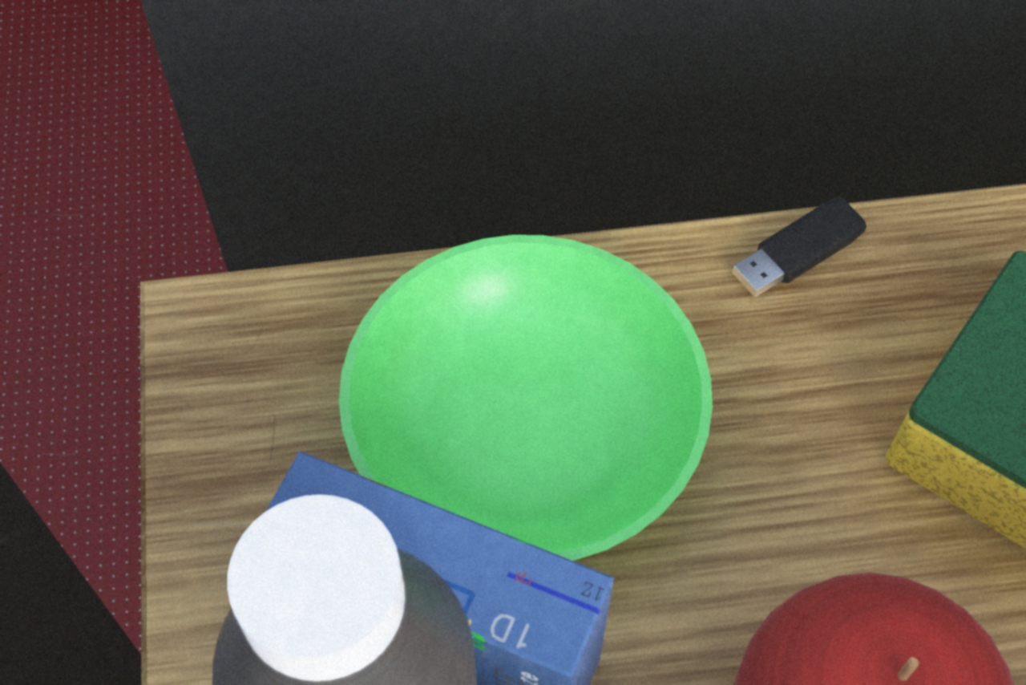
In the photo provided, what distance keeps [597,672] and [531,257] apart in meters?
0.130

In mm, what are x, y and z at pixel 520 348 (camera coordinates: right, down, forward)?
(2, 2, 459)

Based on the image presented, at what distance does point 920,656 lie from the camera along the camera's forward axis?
1.133 feet

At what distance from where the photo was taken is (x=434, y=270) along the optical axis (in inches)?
17.66

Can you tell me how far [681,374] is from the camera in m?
0.436

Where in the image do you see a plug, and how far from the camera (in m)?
(801, 246), 0.473 m

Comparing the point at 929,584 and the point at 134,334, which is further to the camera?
the point at 134,334

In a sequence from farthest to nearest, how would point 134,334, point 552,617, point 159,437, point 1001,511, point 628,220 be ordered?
point 134,334, point 628,220, point 159,437, point 1001,511, point 552,617

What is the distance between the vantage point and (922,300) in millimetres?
472

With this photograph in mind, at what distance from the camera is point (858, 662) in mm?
345

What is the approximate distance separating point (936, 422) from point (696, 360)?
0.234ft

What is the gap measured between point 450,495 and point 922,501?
0.144 meters

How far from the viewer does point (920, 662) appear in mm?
344

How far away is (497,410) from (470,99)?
278mm

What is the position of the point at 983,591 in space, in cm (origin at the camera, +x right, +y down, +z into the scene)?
(13.8, 7.3, 42.2)

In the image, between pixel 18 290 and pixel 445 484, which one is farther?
pixel 18 290

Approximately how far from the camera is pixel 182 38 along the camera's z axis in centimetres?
62.7

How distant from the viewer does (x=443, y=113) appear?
69.5 cm
